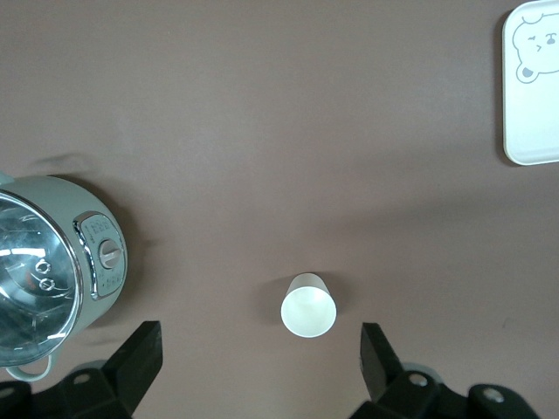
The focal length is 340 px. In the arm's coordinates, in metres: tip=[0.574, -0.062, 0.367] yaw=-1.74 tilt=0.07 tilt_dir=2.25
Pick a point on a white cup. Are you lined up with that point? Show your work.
White cup: pixel (309, 305)
Going straight down, the gripper lands at: (286, 219)
Error right in the picture ≈ 0.033 m
Error up in the picture ≈ -0.108 m
Picture right, in the arm's axes = (cos(yaw), sin(yaw)) = (cos(-1.74), sin(-1.74)) = (-0.168, -0.986)
Picture up, in the arm's axes = (-sin(yaw), cos(yaw)) = (0.986, -0.168)
Move = error right · picture right + error up · picture up = 0.033 · (-0.168, -0.986) + (-0.108) · (0.986, -0.168) = (-0.112, -0.014) m
Goal = tip + move = (0.574, -0.062) + (-0.112, -0.014) = (0.462, -0.076) m
Length of the move = √((-0.112)² + (-0.014)²) = 0.113 m
Lined up (within 0.02 m)? 0.113 ≥ 0.02, so no
